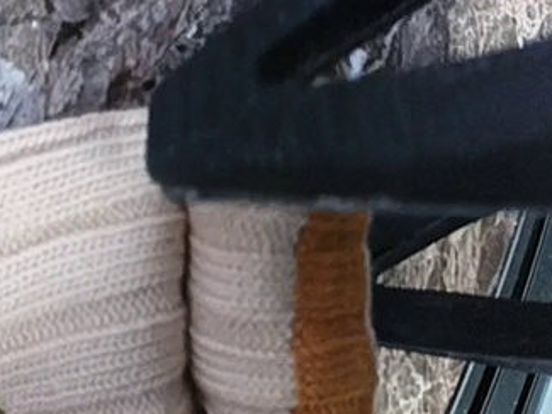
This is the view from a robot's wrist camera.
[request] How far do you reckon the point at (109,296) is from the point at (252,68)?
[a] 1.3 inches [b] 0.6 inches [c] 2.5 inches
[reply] a
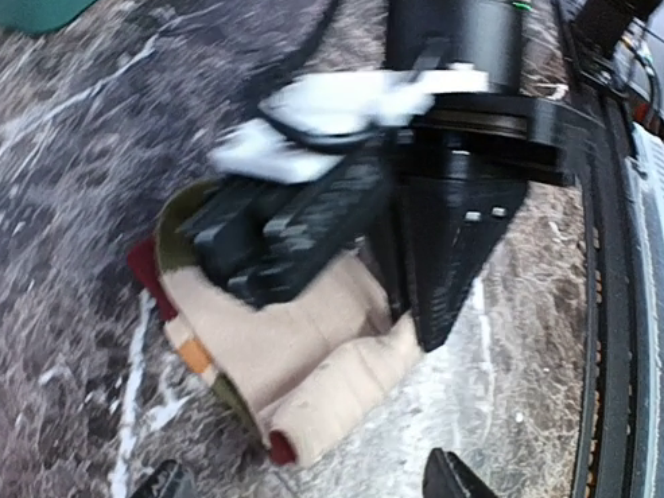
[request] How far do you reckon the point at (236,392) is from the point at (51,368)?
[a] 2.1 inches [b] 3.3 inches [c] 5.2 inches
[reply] b
